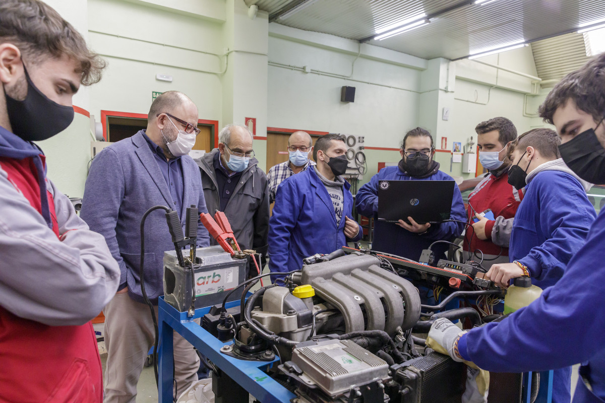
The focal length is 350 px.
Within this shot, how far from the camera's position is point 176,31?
448cm

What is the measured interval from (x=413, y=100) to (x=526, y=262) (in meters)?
6.38

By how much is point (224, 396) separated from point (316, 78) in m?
5.52

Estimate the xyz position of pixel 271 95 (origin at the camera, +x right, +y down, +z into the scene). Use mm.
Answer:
(-467, -1626, 5418)

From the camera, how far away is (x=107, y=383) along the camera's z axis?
4.75 feet

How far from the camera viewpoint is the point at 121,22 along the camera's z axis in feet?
13.5

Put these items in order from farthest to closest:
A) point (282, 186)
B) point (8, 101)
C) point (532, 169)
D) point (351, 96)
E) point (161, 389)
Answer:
point (351, 96) → point (282, 186) → point (532, 169) → point (161, 389) → point (8, 101)

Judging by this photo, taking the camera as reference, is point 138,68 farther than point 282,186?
Yes

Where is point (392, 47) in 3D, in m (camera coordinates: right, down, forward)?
(1.63, -2.77, 6.35)

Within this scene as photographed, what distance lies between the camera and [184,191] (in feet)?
5.27

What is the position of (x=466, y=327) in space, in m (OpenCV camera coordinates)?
(0.68, 0.52, 1.46)

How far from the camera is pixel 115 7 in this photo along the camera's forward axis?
407 cm

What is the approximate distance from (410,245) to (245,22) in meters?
3.87

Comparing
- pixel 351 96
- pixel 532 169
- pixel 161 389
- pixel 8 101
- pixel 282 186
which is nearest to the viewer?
pixel 8 101

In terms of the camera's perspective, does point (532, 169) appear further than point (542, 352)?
Yes

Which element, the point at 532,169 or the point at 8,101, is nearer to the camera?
the point at 8,101

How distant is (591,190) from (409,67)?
4254mm

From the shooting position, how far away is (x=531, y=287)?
112 cm

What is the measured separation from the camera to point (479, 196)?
6.95ft

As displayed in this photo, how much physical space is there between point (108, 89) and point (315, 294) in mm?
4213

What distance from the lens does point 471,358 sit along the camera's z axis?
2.63 ft

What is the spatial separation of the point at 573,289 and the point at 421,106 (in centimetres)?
697

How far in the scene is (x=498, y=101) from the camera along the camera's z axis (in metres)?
8.13
